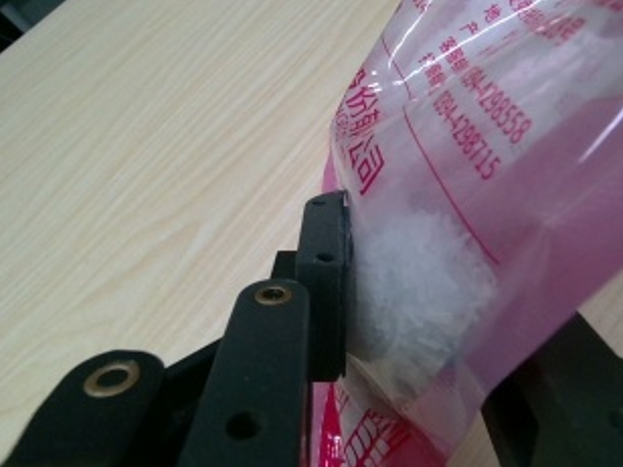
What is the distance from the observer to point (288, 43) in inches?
10.00

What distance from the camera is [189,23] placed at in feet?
1.04

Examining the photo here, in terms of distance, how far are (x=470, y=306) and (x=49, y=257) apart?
0.770ft

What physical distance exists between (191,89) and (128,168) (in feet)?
0.20

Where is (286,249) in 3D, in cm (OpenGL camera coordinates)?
(-1.0, -0.7, -17.9)

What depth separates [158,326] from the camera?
0.608 feet

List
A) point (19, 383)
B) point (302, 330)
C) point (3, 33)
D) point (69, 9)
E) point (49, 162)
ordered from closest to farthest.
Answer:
point (302, 330), point (19, 383), point (49, 162), point (69, 9), point (3, 33)

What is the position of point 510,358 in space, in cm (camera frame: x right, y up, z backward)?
(2.9, -1.8, -6.0)

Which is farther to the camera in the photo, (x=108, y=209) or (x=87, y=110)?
(x=87, y=110)

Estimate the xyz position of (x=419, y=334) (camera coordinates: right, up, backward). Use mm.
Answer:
(18, -16, -70)

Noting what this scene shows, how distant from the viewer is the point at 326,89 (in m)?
0.22

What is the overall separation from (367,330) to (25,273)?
22.4 cm

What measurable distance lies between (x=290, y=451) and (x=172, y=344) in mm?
143

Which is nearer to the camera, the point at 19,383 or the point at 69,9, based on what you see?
the point at 19,383

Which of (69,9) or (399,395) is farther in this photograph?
(69,9)

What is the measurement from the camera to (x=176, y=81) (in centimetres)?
28.0

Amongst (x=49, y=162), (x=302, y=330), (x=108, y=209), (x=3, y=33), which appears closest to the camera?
(x=302, y=330)

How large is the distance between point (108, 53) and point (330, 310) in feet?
1.10

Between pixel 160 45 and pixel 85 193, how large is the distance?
0.411 ft

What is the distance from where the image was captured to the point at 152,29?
33.3 cm

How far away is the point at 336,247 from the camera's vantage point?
8.5 cm

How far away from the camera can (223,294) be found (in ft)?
0.59

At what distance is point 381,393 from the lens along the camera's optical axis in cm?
7.9
